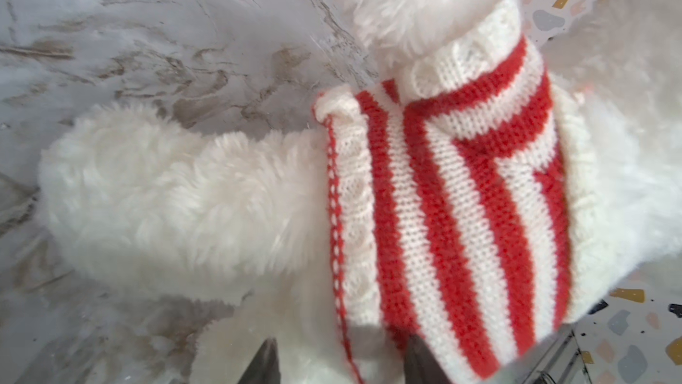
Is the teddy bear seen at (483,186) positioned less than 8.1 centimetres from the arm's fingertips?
Yes

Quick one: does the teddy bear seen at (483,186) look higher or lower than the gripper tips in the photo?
Higher

